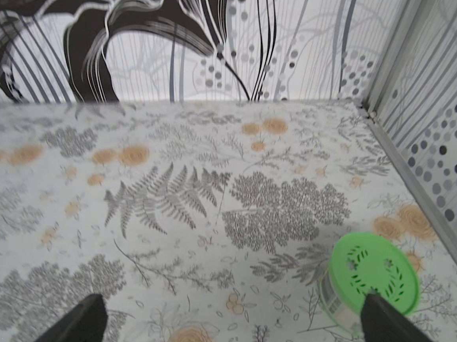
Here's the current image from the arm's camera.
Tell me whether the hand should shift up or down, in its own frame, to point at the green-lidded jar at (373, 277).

Down.

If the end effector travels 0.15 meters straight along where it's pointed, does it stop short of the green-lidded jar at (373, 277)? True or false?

False.

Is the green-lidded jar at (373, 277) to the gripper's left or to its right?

Right.

